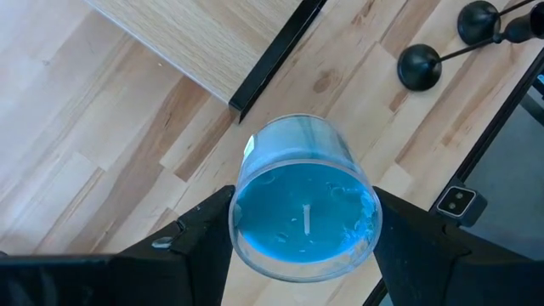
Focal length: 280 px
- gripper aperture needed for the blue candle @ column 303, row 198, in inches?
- 1.9 inches.
